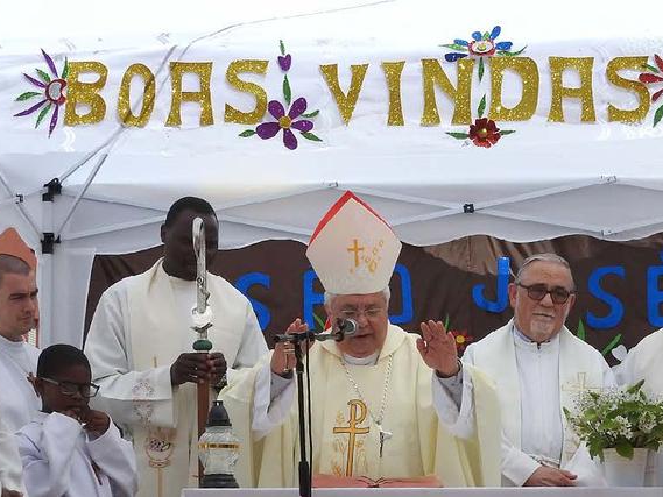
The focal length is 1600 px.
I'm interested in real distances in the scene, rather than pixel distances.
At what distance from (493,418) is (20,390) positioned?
8.40 ft

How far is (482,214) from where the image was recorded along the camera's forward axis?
971 cm

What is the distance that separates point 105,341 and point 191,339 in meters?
0.46

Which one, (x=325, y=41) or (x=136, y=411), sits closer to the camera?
(x=325, y=41)

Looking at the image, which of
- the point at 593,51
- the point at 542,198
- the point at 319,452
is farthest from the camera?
the point at 542,198

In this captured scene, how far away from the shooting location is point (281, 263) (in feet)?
33.7

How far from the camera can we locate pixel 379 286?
7.54 m

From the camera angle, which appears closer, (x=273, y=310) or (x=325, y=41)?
(x=325, y=41)

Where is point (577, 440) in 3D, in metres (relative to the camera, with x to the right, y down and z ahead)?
(1.25, 0.98, 8.06)

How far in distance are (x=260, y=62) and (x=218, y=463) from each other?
1701 millimetres

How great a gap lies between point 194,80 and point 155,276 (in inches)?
86.4

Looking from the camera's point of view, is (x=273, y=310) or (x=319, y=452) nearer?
(x=319, y=452)

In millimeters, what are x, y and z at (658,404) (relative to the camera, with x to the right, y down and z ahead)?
(1454, 695, 7021)

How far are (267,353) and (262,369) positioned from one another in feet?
2.70

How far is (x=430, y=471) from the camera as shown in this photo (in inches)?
305

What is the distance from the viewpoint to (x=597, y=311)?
9994 mm

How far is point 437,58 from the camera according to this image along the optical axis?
21.9ft

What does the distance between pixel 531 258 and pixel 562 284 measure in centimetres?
24

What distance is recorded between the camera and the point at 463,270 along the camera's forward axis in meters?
10.1

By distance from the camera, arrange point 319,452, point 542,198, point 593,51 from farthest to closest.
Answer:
1. point 542,198
2. point 319,452
3. point 593,51

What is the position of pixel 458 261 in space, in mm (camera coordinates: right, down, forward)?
(805, 81, 10095)

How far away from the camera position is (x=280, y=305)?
10313mm

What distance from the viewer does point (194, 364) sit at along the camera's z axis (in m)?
7.60
